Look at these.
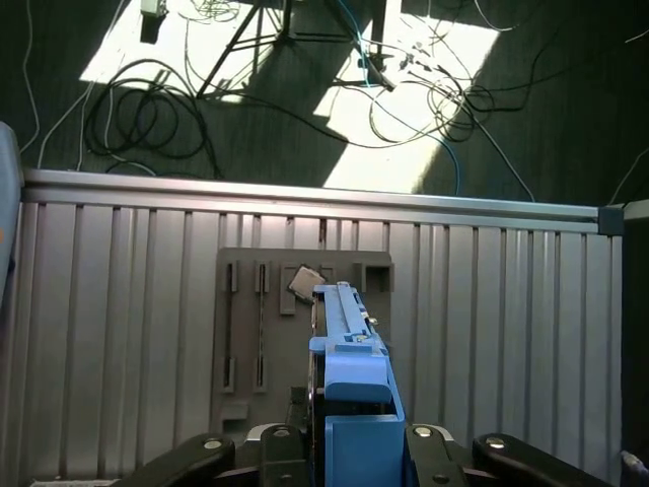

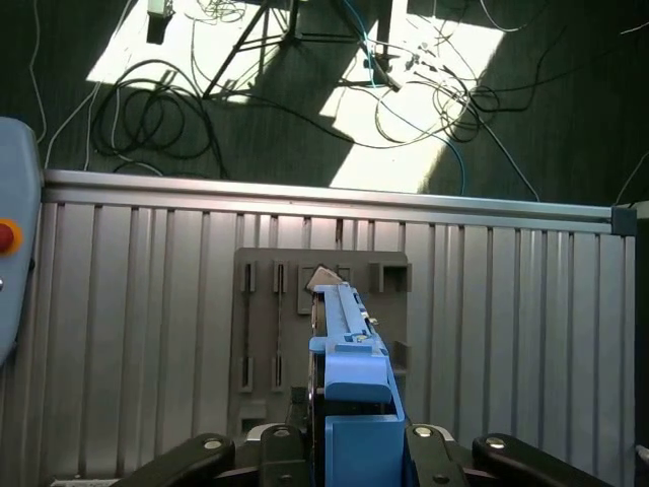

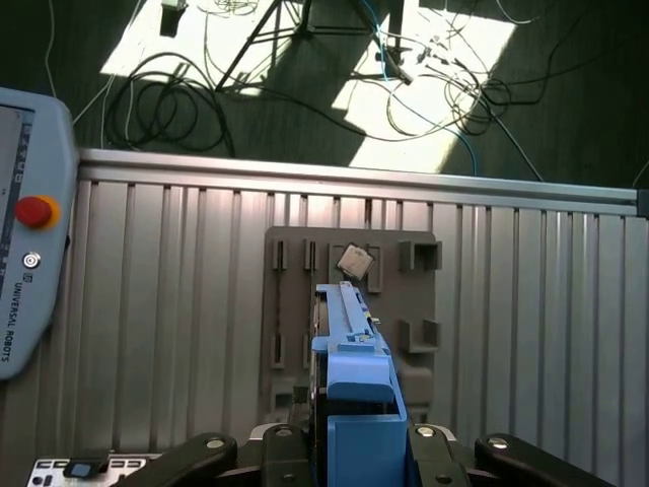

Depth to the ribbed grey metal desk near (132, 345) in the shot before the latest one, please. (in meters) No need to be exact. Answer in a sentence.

The picture puts the ribbed grey metal desk near (132, 345) in the shot before the latest one at a depth of 0.4m.

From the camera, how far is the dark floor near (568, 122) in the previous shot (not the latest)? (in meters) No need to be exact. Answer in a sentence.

The picture puts the dark floor near (568, 122) in the previous shot (not the latest) at a depth of 1.5m.

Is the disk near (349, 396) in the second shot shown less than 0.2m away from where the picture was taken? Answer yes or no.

Yes.

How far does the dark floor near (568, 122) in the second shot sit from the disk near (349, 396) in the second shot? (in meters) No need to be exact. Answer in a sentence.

The distance separating the disk near (349, 396) in the second shot and the dark floor near (568, 122) in the second shot is roughly 1.7m.

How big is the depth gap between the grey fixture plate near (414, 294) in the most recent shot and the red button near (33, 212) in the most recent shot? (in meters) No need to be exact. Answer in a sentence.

The difference in camera distance, the grey fixture plate near (414, 294) in the most recent shot minus the red button near (33, 212) in the most recent shot, is 0.1m.

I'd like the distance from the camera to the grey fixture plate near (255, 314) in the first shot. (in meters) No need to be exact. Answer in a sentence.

The grey fixture plate near (255, 314) in the first shot sits 0.5m from the camera.

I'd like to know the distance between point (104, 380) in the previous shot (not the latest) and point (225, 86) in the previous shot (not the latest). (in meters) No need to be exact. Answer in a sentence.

Going straight from point (104, 380) in the previous shot (not the latest) to point (225, 86) in the previous shot (not the latest) covers 1.1m.

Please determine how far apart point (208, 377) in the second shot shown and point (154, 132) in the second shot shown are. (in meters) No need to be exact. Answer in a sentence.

The segment joining point (208, 377) in the second shot shown and point (154, 132) in the second shot shown has a length of 1.0m.

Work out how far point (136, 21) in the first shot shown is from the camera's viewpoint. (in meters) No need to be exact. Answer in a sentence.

Point (136, 21) in the first shot shown has a depth from the camera of 1.3m.

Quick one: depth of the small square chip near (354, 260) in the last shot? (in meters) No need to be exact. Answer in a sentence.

From the lens, the small square chip near (354, 260) in the last shot is about 0.5m away.

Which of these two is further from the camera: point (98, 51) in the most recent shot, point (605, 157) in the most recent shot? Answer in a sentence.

In terms of distance to the camera, between point (98, 51) in the most recent shot and point (605, 157) in the most recent shot the larger belongs to point (605, 157) in the most recent shot.

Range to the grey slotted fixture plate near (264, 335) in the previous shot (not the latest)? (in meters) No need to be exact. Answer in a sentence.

The estimated depth of the grey slotted fixture plate near (264, 335) in the previous shot (not the latest) from the camera is 0.5m.

